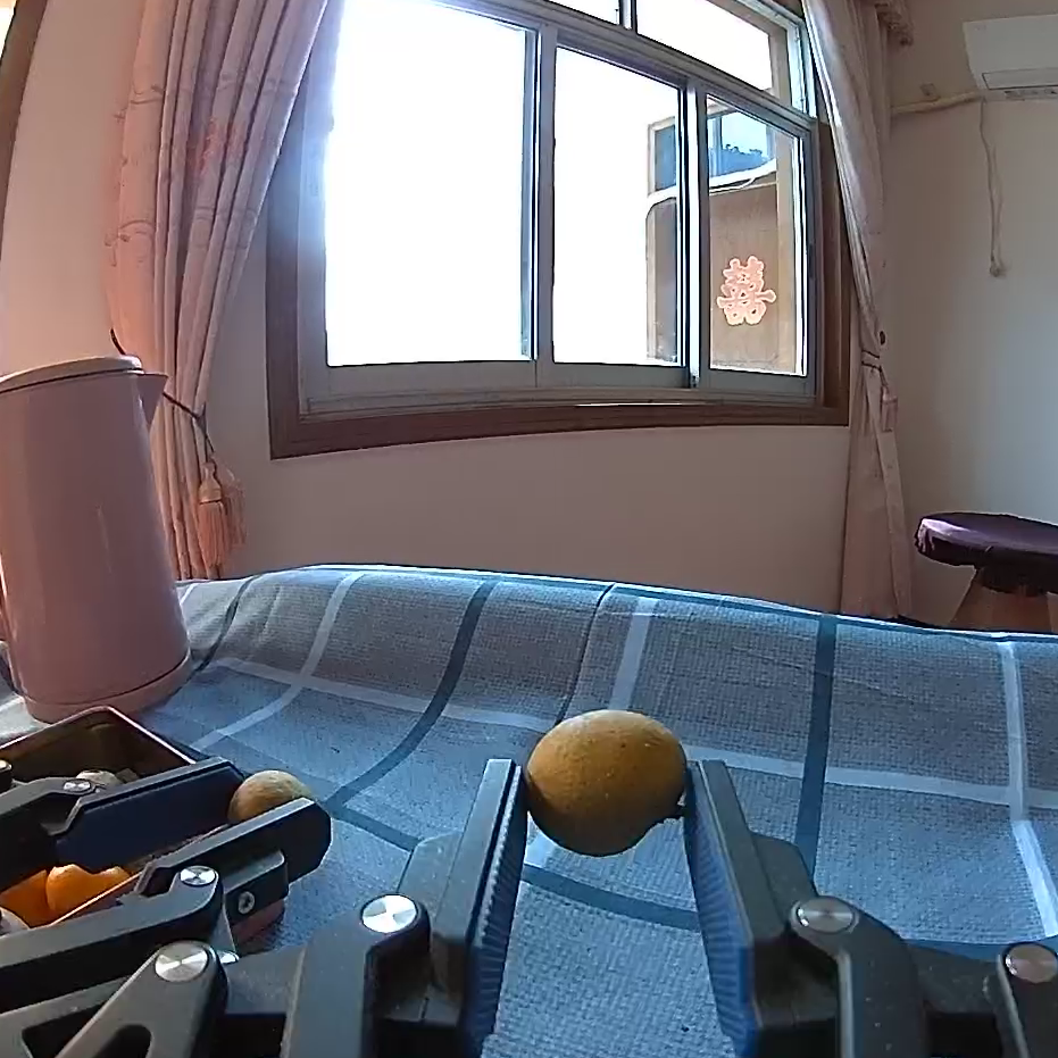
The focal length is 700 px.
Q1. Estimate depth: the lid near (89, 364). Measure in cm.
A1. Estimated at 32.3cm.

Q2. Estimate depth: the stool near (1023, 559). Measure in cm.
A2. Estimated at 164.7cm.

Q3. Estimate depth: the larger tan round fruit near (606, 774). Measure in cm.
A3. Estimated at 11.2cm.

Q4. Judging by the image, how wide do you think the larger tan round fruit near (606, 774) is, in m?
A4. 0.027m wide.

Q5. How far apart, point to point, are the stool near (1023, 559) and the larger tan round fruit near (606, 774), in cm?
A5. Best guess: 192.6cm.

